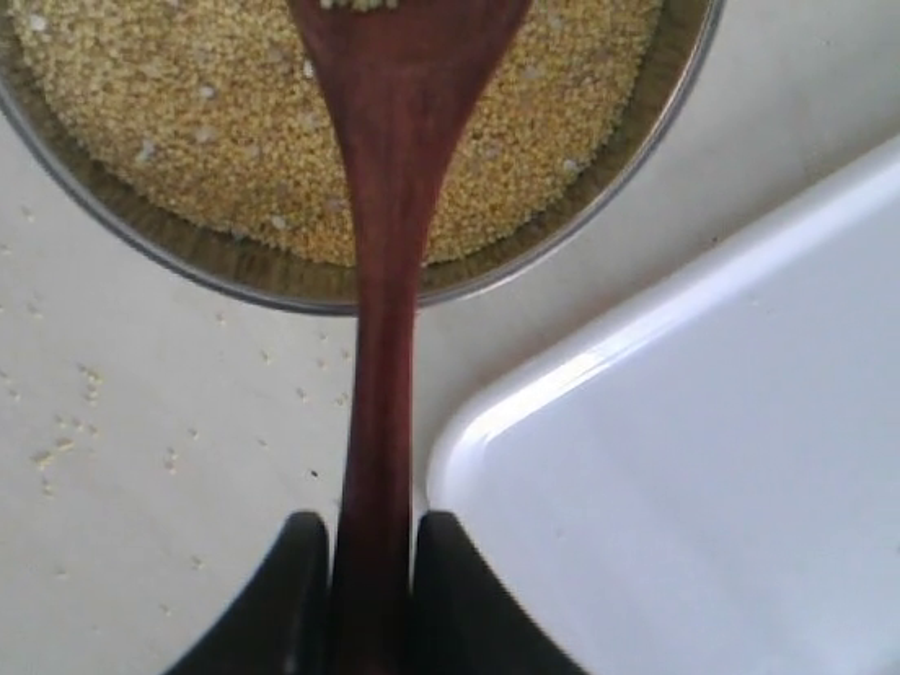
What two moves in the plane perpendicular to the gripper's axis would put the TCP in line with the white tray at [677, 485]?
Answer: 3.8 inches to the right; 2.1 inches down
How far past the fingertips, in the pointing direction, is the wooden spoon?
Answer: 0.6 inches
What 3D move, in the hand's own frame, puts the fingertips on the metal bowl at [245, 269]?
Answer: 1.0 inches to the left; 1.2 inches up; 2.3 inches forward
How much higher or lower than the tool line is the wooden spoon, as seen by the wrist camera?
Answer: 2.7 inches up
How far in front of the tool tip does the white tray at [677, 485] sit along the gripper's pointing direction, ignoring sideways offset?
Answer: 4.7 inches
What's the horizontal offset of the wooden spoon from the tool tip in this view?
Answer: 0.2 inches to the right
